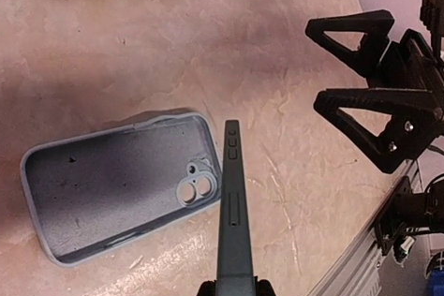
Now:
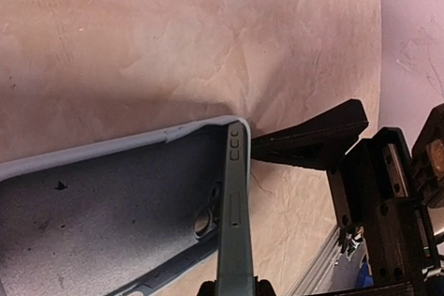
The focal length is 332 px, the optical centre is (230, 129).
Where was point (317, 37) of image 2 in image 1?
[278, 56]
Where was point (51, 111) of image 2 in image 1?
[63, 112]
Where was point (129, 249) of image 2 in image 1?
[122, 203]
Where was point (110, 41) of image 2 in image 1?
[93, 74]
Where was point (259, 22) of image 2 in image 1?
[208, 51]
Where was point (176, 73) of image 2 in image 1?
[142, 89]
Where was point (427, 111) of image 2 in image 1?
out of view
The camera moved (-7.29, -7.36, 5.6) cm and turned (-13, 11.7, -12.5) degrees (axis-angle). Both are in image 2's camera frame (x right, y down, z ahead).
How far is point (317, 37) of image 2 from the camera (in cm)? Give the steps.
Match in image 1: (278, 56)
Lens distortion: too large to triangulate
Depth by eye ≈ 29.4 cm
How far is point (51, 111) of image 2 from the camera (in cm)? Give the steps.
Match in image 1: (63, 112)
Lens distortion: too large to triangulate
Depth by eye ≈ 10.5 cm
